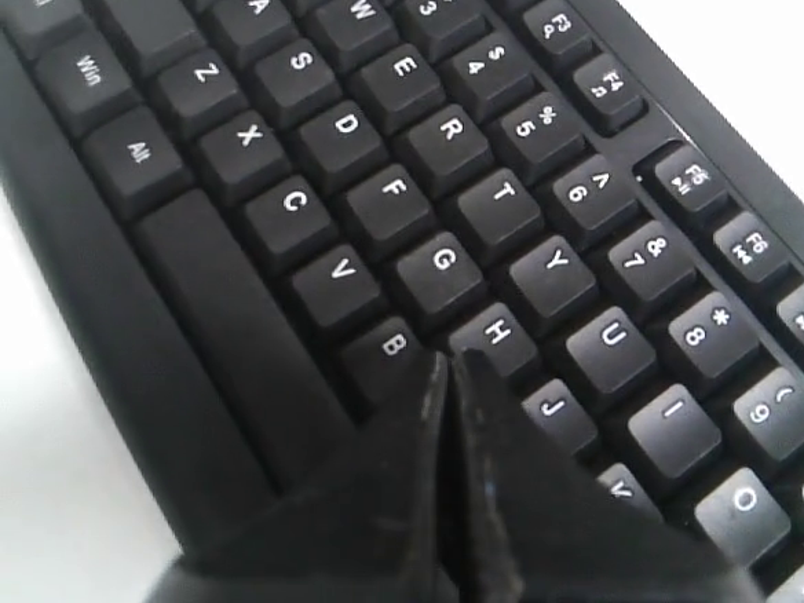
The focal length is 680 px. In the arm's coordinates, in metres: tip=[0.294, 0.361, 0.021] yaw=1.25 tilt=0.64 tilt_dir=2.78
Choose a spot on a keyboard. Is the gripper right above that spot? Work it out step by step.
Keyboard: pixel (298, 165)
Where the gripper would land: (443, 436)
Offset right in the picture ~ -0.032 m
Offset up in the picture ~ 0.058 m
Picture right, in the arm's axes = (cos(yaw), sin(yaw)) = (cos(1.25), sin(1.25)) = (0.315, 0.949)
Picture up, in the arm's axes = (-sin(yaw), cos(yaw)) = (-0.949, 0.315)
Move = offset right * picture right + offset up * picture up = -0.032 * (0.315, 0.949) + 0.058 * (-0.949, 0.315) = (-0.065, -0.012) m
New position = tip + move = (0.294, 0.361) + (-0.065, -0.012) = (0.229, 0.349) m
Distance to move = sqrt((-0.065)**2 + (-0.012)**2) = 0.066 m
Lined up (within 0.02 m)? 0.066 >= 0.02, so no
